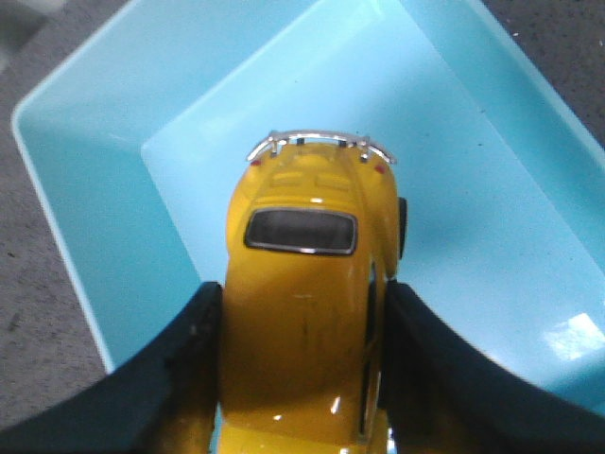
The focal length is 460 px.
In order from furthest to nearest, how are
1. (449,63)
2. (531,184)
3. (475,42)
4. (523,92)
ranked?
1. (449,63)
2. (531,184)
3. (475,42)
4. (523,92)

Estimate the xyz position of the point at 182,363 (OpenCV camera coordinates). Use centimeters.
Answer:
(-2.1, 2.8, 8.4)

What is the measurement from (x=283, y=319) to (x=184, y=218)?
0.266 m

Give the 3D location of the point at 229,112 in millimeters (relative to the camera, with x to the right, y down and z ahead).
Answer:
(-54, -70, 342)

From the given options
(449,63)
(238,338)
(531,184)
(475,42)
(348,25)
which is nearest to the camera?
(238,338)

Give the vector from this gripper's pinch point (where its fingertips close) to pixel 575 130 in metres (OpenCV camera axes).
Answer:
(0.105, -0.063, 0.065)

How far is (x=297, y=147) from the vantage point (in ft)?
0.410

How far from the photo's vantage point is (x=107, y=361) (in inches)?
9.15

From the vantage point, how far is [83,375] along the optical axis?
1.245 feet

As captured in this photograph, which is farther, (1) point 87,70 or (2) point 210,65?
(2) point 210,65

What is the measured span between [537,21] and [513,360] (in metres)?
0.195

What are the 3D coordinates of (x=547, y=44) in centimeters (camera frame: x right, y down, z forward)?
(14.1, -9.4, 27.2)

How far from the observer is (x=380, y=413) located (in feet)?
0.198

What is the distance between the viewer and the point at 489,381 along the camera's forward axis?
7.5 centimetres

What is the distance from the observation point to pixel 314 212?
0.108 m

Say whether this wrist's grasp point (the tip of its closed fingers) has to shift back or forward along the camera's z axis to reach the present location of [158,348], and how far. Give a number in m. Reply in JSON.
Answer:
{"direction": "back", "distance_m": 0.029}

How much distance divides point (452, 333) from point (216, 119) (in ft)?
0.935

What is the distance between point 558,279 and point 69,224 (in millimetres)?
268

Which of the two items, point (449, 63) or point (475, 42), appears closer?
point (475, 42)

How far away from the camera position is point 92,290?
24.6cm

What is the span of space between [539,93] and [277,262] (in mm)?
146

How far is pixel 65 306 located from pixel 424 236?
11.85 inches

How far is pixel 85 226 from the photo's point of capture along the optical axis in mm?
266

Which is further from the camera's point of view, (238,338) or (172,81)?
(172,81)

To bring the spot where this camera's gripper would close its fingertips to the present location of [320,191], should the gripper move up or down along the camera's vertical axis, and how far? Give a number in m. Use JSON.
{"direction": "up", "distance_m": 0.037}

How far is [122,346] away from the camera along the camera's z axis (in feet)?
0.796

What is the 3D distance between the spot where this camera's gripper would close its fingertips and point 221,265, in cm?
22.5
